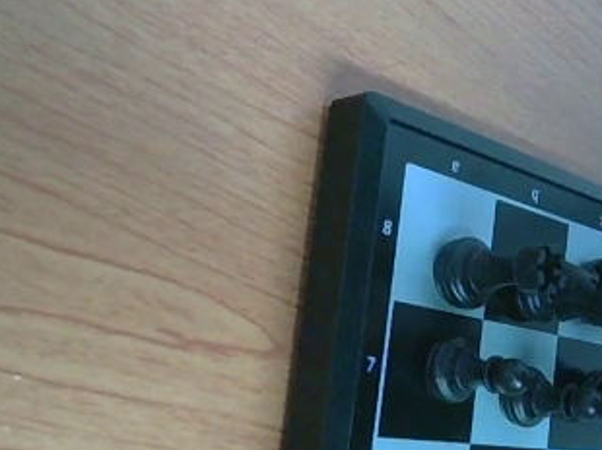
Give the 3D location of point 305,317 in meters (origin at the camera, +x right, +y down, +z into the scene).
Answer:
(0.001, 0.022, 0.177)

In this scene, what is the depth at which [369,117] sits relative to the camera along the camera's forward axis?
0.18 m

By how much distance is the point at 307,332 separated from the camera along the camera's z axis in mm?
175

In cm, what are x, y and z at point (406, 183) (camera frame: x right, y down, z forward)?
(2.5, -0.9, 18.2)

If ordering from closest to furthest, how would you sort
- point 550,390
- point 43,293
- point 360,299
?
1. point 43,293
2. point 360,299
3. point 550,390

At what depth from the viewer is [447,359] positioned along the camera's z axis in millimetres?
179

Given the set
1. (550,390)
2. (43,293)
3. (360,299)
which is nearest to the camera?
(43,293)

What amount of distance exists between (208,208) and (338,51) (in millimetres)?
56

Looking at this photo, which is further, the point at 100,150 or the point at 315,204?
the point at 315,204

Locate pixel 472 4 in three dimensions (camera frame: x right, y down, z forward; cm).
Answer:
(4.9, -6.2, 22.6)

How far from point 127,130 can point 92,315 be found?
39 millimetres

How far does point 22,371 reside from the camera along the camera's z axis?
14.0cm

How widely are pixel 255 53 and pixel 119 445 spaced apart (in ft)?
0.30

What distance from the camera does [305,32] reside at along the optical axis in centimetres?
18.8

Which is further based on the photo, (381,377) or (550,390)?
(550,390)

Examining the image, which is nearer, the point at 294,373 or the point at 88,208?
the point at 88,208

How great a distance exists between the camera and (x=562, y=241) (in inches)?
8.51

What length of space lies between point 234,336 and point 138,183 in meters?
0.04

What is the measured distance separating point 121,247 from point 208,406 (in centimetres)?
4.0

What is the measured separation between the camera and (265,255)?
17.6 centimetres

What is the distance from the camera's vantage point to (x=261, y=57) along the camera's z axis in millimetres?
180

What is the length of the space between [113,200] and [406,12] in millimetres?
100

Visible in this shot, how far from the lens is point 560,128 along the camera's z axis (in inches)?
9.73
